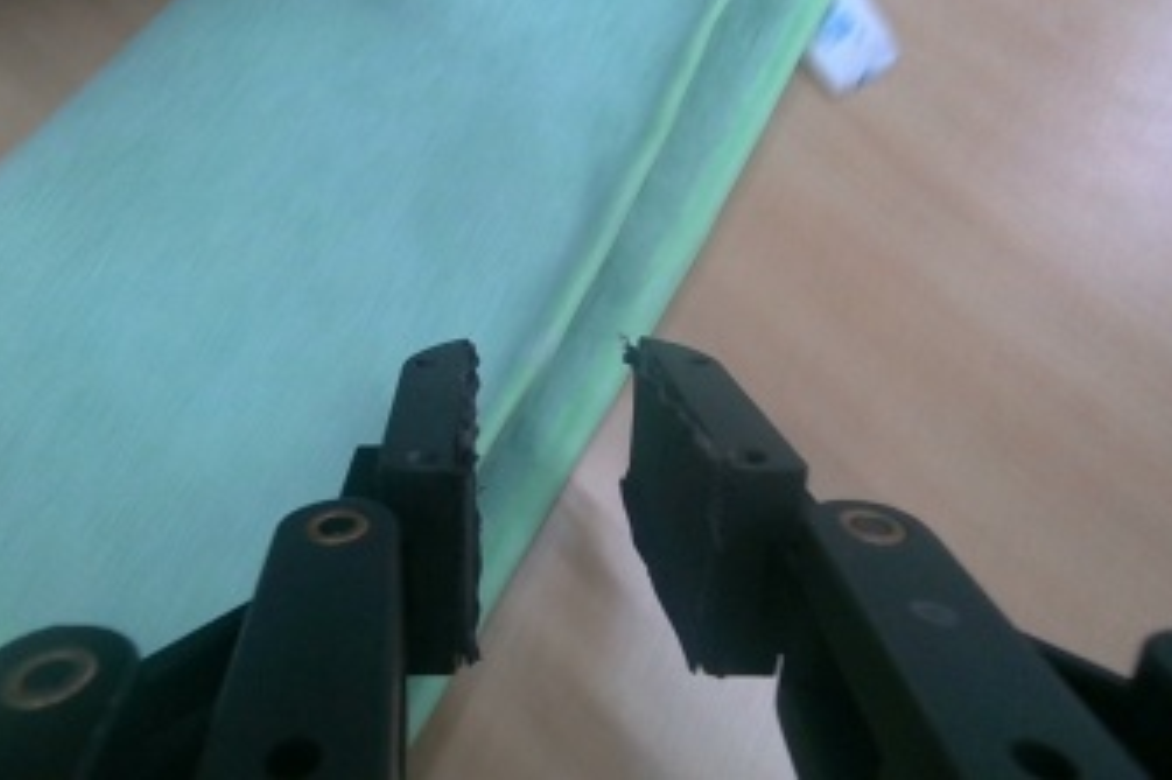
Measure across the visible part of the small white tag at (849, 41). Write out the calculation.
True size ≈ 2.1 cm
Opposite edges: (824, 16), (883, 75)
Size in the image = √((883 - 824)² + (75 - 16)²) = 83 px
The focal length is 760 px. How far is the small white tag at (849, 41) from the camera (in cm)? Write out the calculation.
Distance from the camera = focal length × true size / size in the image = 760 × 2.1 / 83 = 19.2 cm
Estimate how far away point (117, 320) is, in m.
0.149
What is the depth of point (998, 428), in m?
0.142
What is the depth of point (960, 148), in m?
0.169
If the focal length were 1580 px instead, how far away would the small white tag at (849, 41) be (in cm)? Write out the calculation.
Distance from the camera = focal length × true size / size in the image = 1580 × 2.1 / 83 = 40.0 cm
